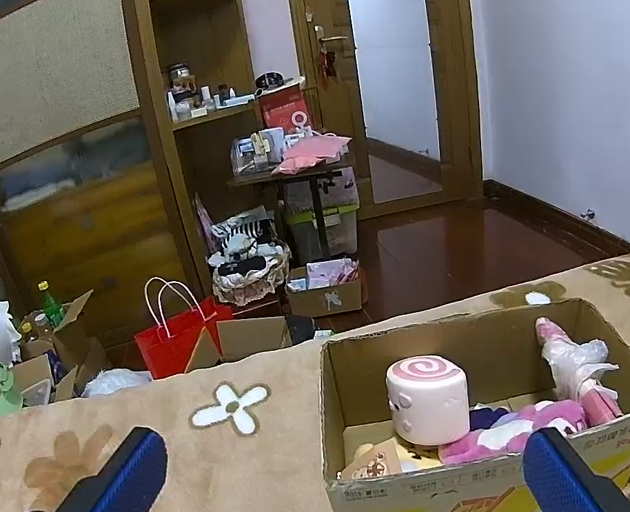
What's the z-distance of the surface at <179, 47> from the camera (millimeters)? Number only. 1342
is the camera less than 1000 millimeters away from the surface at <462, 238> No
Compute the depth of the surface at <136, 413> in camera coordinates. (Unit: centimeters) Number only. 45.7
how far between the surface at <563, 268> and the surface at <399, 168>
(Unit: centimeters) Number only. 99.4
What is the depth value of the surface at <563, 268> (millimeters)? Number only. 1477
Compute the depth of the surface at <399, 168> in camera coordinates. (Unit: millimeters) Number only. 2152
